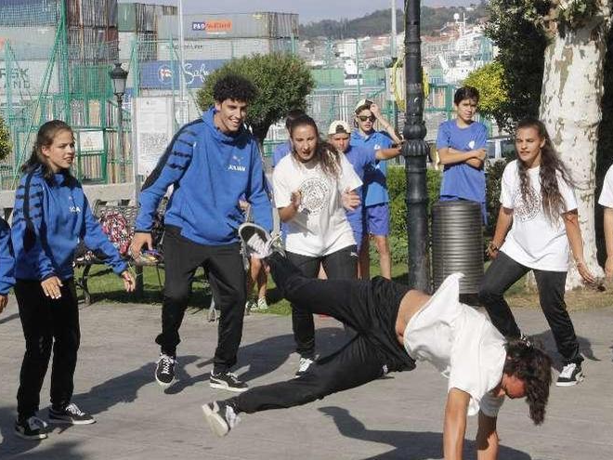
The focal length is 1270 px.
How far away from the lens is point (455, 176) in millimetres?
12073

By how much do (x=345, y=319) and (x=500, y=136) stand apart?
44.8 meters

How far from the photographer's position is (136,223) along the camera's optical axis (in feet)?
27.7

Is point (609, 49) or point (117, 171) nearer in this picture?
point (609, 49)

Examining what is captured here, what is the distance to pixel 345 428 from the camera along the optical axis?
748cm

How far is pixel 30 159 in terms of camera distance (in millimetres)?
7644

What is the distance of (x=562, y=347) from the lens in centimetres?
869

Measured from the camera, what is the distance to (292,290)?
22.1 feet

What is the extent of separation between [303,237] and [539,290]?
5.48 feet

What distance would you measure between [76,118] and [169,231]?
29.6 m

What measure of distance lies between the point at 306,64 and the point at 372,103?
44.2m

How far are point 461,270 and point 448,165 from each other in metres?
1.00

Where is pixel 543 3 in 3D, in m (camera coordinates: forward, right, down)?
(12.87, 2.39, -2.28)

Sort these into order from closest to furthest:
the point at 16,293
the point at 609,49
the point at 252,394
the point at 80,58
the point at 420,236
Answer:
the point at 252,394, the point at 16,293, the point at 420,236, the point at 609,49, the point at 80,58

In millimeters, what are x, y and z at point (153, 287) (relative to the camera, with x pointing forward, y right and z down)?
(14737, -1771, 668)

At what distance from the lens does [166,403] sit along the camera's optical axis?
833cm

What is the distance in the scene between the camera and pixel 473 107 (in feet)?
38.6

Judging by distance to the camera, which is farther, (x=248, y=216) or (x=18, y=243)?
(x=248, y=216)

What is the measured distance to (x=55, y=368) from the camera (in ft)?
25.4

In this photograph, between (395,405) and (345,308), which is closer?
(345,308)

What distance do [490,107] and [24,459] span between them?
122ft

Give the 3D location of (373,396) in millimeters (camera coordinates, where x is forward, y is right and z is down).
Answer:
(8345, 441, 1088)

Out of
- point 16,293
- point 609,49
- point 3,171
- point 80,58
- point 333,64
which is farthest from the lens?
point 333,64
